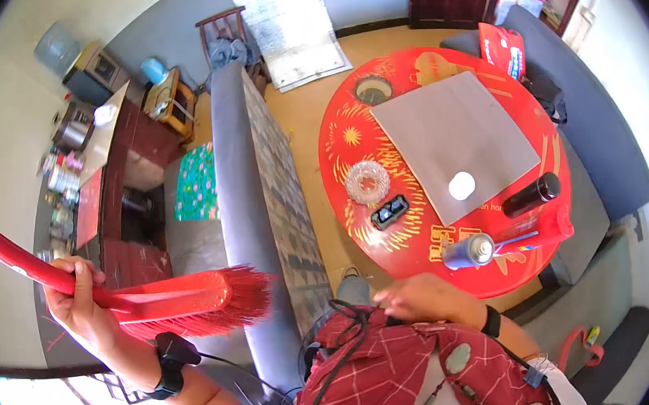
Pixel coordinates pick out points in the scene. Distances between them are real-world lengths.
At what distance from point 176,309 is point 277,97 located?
7.154 ft

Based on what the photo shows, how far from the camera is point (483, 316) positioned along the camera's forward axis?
27.1 cm

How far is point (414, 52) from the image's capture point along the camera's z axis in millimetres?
810

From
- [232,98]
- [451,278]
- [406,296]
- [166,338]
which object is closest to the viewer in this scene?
[166,338]

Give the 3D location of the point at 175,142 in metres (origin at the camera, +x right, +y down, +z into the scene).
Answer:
(-0.979, -0.402, 1.354)

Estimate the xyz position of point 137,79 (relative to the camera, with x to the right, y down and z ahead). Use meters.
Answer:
(-1.477, -0.994, 1.322)

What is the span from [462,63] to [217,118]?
0.96m

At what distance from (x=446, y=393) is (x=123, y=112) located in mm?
1552

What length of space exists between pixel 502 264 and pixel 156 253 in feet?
4.82

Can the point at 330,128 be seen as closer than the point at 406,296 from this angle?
No

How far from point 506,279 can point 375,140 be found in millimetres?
574

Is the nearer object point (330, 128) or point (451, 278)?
point (451, 278)

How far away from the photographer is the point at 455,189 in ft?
1.94

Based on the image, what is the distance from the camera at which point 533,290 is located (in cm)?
80.8

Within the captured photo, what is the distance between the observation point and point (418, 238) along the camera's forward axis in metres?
0.62

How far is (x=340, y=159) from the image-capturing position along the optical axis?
726mm

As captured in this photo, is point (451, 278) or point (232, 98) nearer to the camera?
point (451, 278)

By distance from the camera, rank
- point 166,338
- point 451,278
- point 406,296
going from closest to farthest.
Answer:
point 166,338 < point 406,296 < point 451,278

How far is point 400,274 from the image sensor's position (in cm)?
60.1

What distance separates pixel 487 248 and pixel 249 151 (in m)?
0.66

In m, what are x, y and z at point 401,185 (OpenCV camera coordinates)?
(0.213, -0.047, 0.654)

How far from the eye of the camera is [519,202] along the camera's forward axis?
561 mm

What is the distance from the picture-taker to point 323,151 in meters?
0.75
